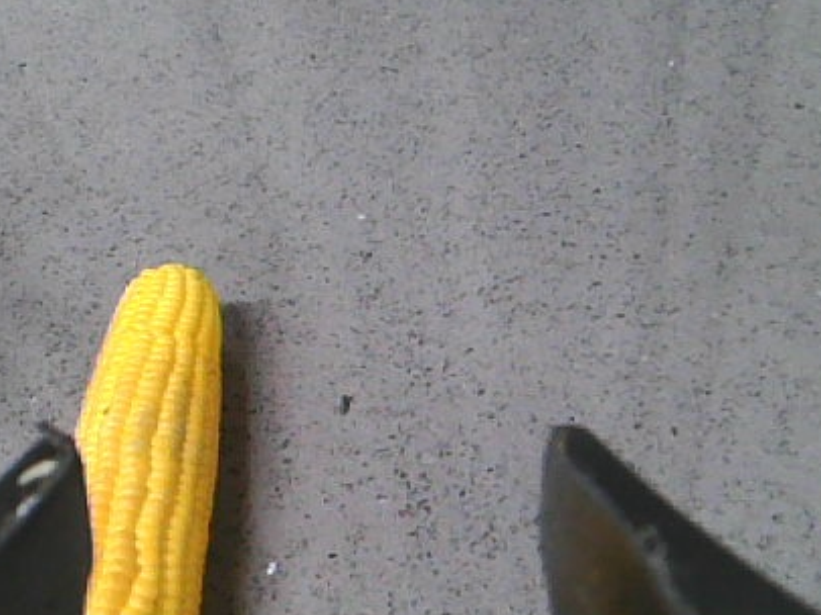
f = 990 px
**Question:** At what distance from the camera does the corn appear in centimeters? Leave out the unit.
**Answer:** 31.4

